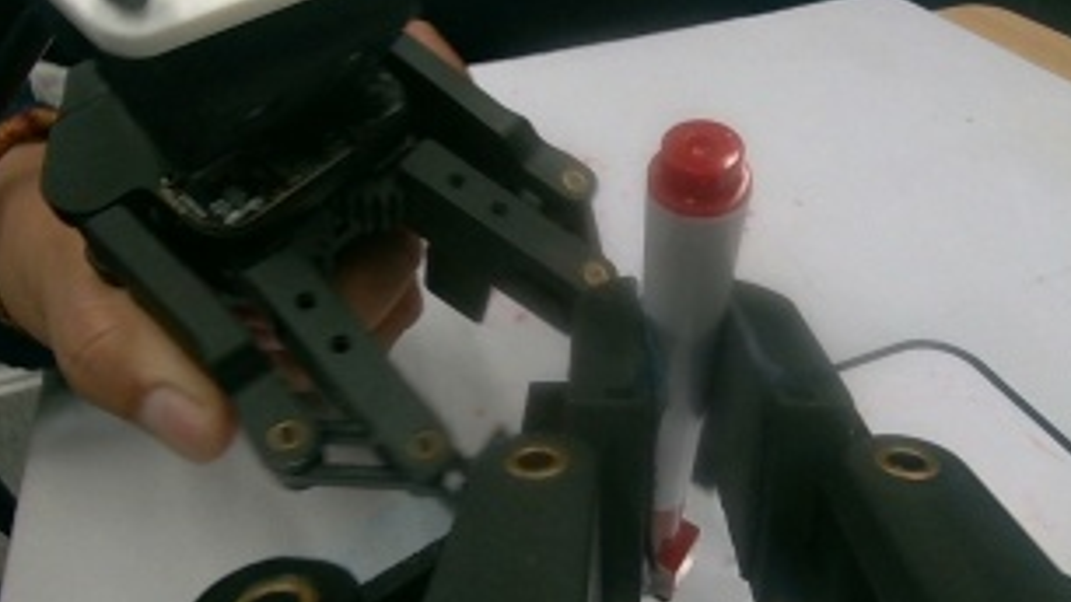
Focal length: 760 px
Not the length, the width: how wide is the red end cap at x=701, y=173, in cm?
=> 1.0 centimetres
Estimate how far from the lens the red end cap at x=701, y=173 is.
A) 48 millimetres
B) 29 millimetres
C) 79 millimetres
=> C
